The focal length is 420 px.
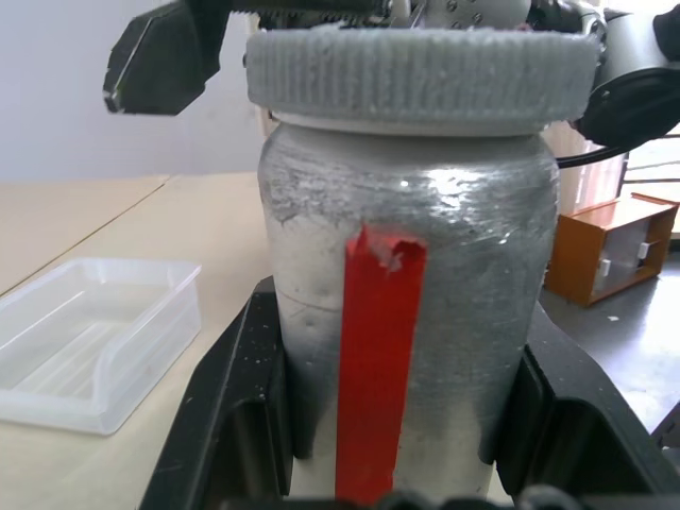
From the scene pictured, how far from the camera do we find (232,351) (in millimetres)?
67

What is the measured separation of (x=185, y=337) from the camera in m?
0.27

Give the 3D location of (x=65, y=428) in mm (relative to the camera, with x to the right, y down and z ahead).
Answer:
(-142, 89, 212)

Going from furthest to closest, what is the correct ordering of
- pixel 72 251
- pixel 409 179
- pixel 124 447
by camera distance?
pixel 72 251
pixel 124 447
pixel 409 179

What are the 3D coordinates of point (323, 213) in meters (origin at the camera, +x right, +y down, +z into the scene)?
(-0.002, -0.006, 0.057)

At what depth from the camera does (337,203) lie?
0.06 meters

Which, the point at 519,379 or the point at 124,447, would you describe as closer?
the point at 519,379

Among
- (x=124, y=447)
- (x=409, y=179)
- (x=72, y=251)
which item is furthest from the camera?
(x=72, y=251)

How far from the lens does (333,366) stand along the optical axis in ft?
0.20

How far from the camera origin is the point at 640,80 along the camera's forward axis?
0.25m

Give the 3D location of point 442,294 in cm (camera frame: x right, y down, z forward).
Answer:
(1.3, 0.5, 5.6)

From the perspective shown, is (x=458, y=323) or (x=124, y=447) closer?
(x=458, y=323)

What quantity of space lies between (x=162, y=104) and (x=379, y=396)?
0.10 meters

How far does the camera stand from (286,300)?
64mm

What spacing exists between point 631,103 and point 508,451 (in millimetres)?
277

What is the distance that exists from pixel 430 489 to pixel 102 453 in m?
0.19

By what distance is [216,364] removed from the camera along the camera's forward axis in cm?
6.5

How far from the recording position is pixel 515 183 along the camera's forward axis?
0.06 meters

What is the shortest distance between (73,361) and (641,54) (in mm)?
396

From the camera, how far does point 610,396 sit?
2.34 inches

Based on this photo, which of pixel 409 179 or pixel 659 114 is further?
pixel 659 114

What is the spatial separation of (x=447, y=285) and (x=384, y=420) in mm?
23
